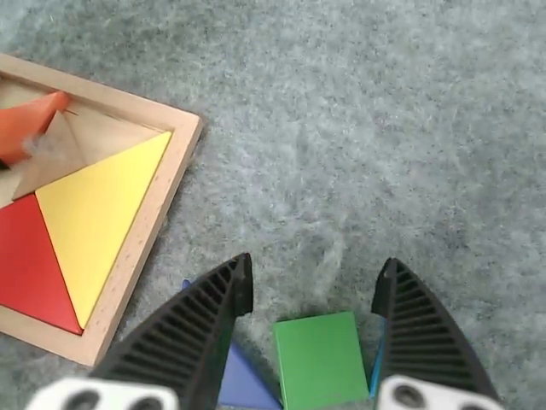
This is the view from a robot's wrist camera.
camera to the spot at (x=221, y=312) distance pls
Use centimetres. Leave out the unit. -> 10.2
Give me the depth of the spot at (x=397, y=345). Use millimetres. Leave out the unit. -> 91
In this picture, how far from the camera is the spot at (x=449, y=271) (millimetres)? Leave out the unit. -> 188
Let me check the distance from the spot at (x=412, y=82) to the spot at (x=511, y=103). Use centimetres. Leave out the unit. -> 5.3
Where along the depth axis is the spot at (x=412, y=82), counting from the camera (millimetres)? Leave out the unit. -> 213
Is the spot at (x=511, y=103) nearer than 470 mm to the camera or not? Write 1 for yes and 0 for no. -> 1
